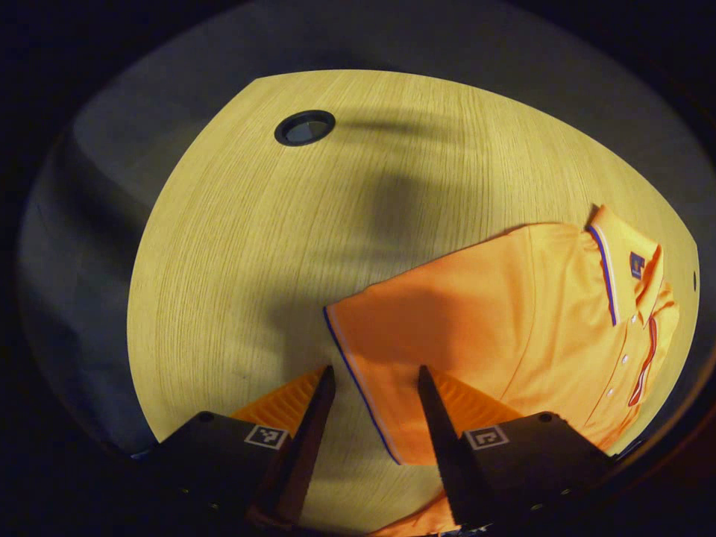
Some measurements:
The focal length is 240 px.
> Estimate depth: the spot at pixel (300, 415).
Depth: 8.8 cm.
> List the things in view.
Orange polo shirt, wooden table, black round cable hole, gripper fingers
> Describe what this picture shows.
A two-fingered gripper is held over a light wood-grain table with an orange polo shirt lying on it, its sleeve near the fingers.
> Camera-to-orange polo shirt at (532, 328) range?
13.4 cm.
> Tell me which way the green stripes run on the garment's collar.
The collar has no green stripes; its edge trim is white and bluish purple.
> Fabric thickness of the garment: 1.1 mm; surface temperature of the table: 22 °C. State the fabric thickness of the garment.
1.1 mm
